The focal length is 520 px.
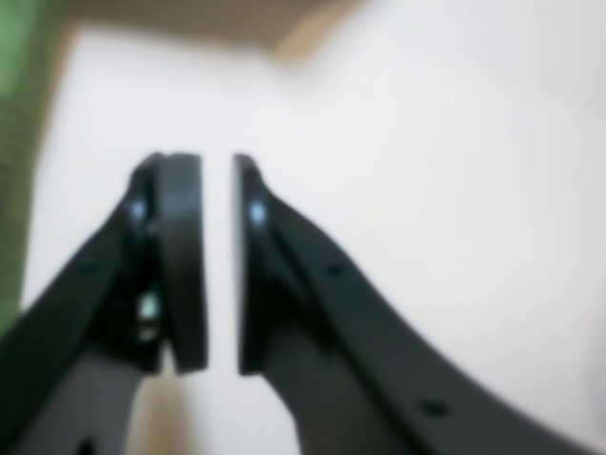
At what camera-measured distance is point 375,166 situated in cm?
20.8

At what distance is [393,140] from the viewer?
212 mm

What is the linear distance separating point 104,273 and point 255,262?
2.6cm

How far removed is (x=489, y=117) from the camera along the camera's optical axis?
0.789 feet

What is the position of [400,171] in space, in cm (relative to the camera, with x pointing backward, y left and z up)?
(-21.5, -3.7, 2.2)

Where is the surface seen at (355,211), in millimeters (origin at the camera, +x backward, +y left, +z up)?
(-204, -19, 6)

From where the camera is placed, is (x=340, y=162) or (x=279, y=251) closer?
(x=279, y=251)

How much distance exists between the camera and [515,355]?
25.6cm

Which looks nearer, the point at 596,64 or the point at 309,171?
the point at 309,171

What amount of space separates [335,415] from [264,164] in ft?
0.40

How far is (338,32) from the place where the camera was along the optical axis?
0.20 metres

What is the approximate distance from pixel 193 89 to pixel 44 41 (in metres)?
0.05

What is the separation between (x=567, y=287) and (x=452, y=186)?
0.09 meters

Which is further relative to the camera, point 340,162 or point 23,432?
point 340,162

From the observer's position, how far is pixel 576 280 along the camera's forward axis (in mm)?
278

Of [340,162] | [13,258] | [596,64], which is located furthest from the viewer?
[596,64]

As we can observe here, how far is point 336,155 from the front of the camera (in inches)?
7.79

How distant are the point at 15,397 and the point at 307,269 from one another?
45 millimetres

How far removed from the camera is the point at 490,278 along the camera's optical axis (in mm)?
245

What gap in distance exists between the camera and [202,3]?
16.7 cm

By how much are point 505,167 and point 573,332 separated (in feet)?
0.30

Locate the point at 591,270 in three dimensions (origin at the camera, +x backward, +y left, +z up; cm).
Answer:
(-28.4, -13.9, -2.1)

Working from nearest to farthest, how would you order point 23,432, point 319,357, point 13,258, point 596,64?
point 23,432, point 319,357, point 13,258, point 596,64
